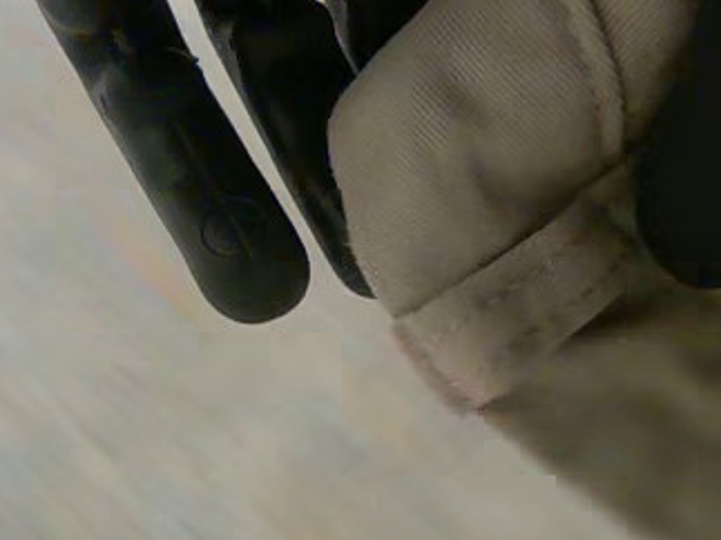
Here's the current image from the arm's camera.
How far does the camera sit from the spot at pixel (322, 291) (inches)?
23.6 in
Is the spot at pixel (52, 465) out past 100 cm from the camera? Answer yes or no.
No
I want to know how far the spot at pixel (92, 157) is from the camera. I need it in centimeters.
66.9 cm
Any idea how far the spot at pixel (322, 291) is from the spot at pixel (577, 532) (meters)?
0.229 m
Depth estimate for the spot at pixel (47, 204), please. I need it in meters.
0.668 m
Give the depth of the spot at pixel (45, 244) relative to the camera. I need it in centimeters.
66.0 cm
